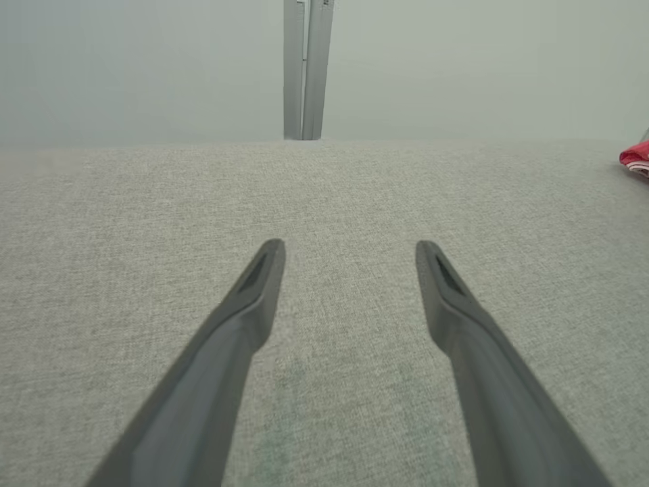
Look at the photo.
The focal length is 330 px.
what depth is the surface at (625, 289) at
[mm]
194mm.
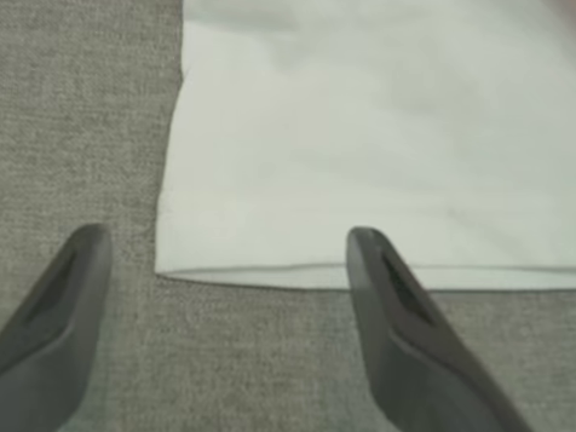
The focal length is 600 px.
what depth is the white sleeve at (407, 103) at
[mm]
146mm.
